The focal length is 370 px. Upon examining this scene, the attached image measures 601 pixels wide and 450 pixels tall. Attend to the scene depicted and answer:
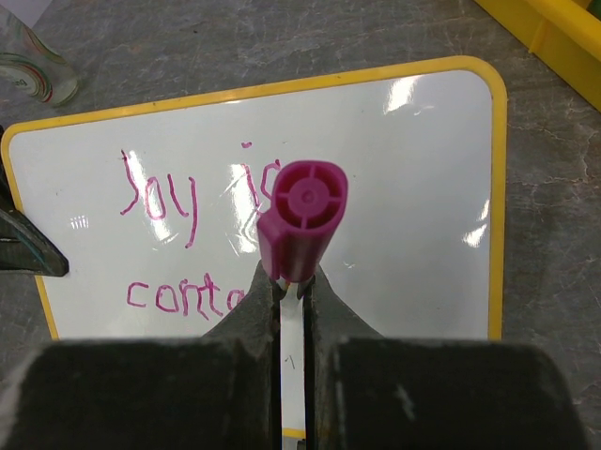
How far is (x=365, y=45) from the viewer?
0.369m

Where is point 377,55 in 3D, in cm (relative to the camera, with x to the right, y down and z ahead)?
(7.7, -16.7, 35.9)

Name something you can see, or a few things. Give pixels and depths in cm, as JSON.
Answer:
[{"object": "board", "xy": [413, 187], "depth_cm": 17.3}, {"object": "magenta marker", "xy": [302, 211], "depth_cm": 6.4}]

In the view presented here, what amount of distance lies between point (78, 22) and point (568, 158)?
0.664m

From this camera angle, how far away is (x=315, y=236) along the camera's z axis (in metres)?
0.070

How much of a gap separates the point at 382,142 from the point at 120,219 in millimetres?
165

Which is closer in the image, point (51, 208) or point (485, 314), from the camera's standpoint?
point (485, 314)

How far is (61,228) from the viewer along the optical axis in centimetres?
24.4

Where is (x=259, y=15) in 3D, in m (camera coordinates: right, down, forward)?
(-0.047, -0.252, 0.435)

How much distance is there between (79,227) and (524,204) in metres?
0.311

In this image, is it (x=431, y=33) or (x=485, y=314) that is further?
(x=431, y=33)

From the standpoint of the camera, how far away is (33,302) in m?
0.371

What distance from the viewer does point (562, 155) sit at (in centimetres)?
27.1

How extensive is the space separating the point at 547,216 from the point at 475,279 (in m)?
0.127

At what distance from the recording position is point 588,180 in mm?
259

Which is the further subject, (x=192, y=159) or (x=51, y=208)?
(x=51, y=208)

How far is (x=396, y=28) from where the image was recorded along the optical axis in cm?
36.5

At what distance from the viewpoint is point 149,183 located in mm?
217
